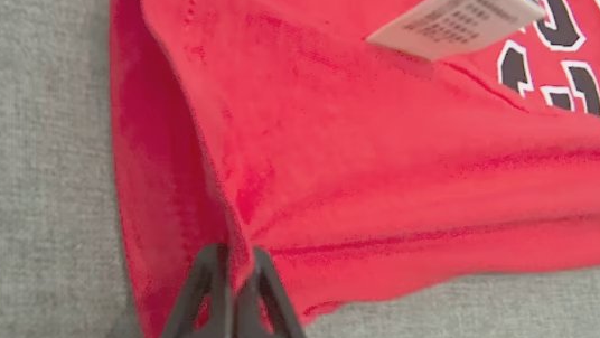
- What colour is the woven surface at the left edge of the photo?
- Grey
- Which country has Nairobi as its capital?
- Kenya
- Give the depth of pixel (140, 321) relative to the camera. In cm, please. Reply in plain English.
- The depth is 10.1 cm.
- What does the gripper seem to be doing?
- Gripping the edge of a garment
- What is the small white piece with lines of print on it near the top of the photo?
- It looks like a label or tag attached to the fabric.
- Say which is nearer to the lens: pixel (8, 252) or pixel (309, 298). Reply in plain English.
- Pixel (8, 252), by the look of it.
- What's the depth to the care label at (461, 16), in cm? Reply in plain English.
- 17.0 cm from the camera.
